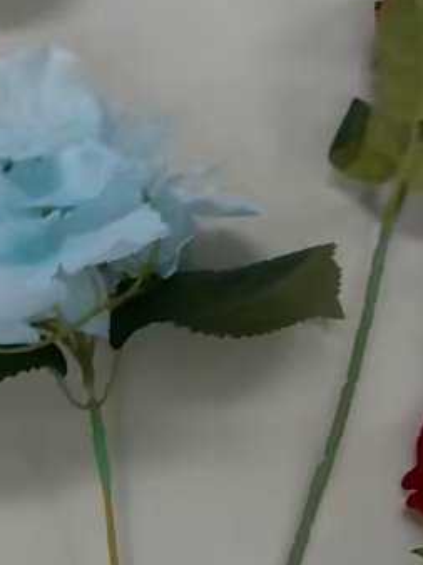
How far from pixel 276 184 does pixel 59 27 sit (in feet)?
0.411

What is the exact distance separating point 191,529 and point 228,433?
0.044 metres

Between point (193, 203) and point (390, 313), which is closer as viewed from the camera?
point (193, 203)

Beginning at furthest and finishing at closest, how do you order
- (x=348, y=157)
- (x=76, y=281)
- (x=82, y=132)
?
1. (x=348, y=157)
2. (x=82, y=132)
3. (x=76, y=281)

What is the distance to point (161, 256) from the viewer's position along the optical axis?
9.93 inches

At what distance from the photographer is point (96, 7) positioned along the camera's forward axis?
330mm

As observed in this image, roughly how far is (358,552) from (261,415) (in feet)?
0.246

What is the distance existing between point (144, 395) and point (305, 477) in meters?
0.080

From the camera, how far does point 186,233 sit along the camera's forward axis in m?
0.259

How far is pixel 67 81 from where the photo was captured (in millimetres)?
235

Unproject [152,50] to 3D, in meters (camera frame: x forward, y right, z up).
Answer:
(0.329, -0.028, 0.108)

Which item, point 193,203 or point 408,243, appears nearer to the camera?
point 193,203

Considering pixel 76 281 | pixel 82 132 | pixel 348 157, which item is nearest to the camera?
pixel 76 281

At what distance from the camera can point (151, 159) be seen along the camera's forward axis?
0.223 meters

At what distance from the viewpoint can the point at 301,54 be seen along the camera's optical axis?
34.4 cm

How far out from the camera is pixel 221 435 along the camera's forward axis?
284 mm

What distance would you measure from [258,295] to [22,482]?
4.97 inches

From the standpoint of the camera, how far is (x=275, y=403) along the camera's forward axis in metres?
0.292

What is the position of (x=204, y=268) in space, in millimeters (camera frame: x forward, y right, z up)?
(304, -3, 6)

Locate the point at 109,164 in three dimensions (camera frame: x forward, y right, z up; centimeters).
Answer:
(19.9, -3.0, 3.4)

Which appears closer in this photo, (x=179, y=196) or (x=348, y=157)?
(x=179, y=196)

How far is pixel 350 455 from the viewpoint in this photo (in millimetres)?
292

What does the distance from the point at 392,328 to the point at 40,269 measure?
0.190 m
